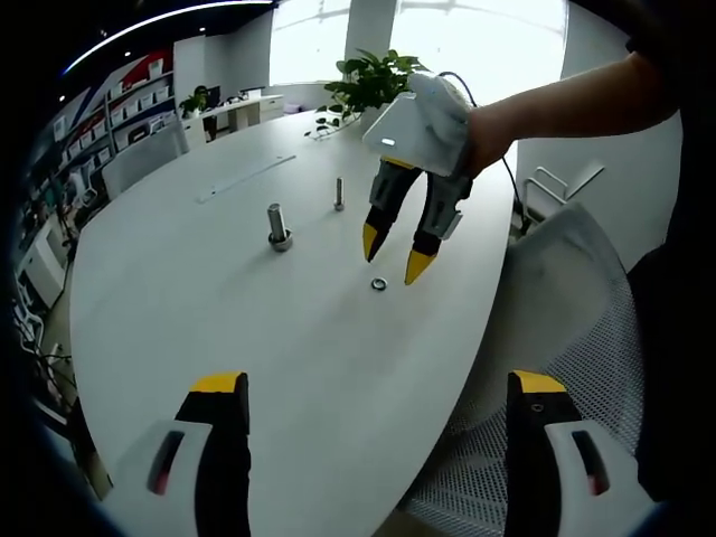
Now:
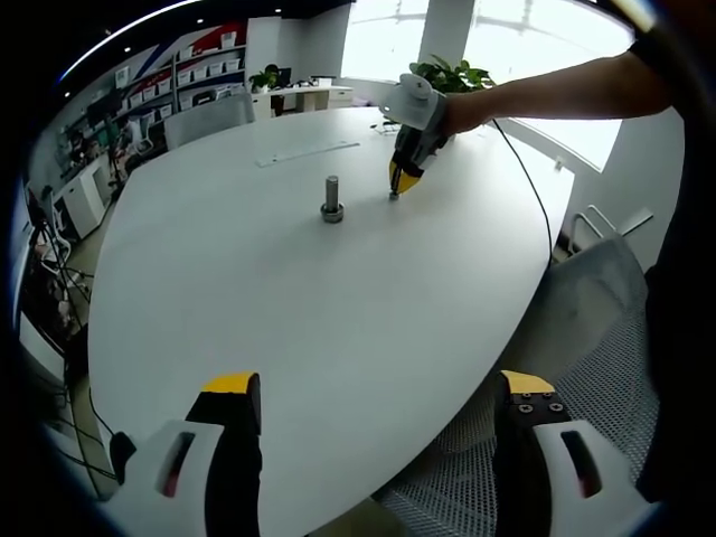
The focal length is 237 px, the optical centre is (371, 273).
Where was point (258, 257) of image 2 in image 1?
[219, 306]
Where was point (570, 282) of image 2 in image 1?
[533, 257]
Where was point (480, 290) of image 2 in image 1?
[445, 287]
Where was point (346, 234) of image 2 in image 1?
[298, 260]
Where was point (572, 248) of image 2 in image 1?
[527, 213]
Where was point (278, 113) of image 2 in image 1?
[212, 135]
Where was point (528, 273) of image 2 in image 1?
[490, 256]
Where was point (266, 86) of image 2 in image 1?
[197, 109]
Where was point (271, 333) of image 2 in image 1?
[251, 384]
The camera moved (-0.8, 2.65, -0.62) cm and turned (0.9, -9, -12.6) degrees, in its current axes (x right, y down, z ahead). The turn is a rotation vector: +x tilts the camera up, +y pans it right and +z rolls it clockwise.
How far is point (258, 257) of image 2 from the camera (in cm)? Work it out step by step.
Same point in image 1: (219, 306)
Lens distortion: too large to triangulate
Estimated depth ≈ 27.7 cm
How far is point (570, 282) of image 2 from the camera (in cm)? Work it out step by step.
Same point in image 1: (533, 257)
Lens distortion: too large to triangulate
Estimated depth ≈ 27.3 cm
